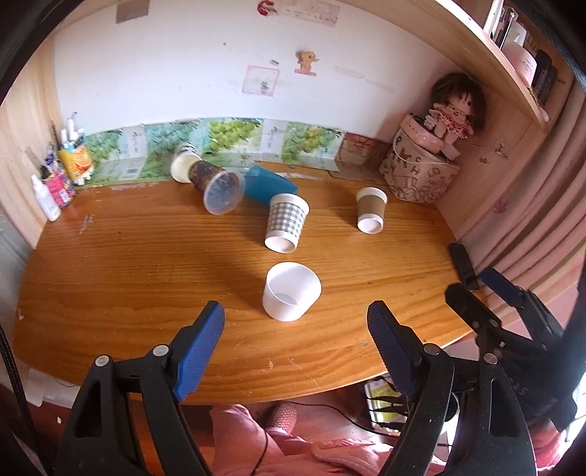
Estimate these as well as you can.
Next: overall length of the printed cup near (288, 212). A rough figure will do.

10 cm

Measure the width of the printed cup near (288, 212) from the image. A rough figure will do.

6 cm

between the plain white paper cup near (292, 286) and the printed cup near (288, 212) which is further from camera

the printed cup

